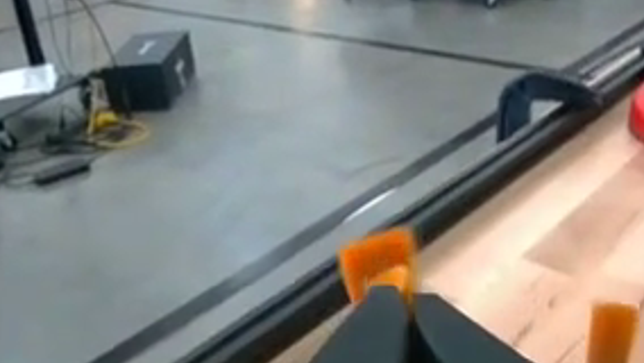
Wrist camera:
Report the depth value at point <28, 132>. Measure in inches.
122.4 inches

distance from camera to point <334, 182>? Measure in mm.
2428 millimeters

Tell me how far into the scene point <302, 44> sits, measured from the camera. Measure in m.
3.864 meters

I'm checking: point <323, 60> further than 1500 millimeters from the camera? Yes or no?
yes

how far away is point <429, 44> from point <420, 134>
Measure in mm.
1104 millimeters

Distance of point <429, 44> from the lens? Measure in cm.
365.4 centimeters

